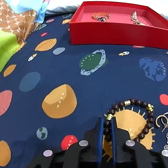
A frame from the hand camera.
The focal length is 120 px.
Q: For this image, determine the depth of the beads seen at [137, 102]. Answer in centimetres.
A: 13.4cm.
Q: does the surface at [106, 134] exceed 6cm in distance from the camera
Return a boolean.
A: true
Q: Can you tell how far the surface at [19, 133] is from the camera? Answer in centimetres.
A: It's 12.3cm away.
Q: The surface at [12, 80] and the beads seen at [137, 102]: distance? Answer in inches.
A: Straight line: 8.2in.
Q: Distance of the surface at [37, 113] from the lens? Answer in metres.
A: The depth is 0.140m.
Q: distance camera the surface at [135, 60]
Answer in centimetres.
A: Close to 18.6cm.
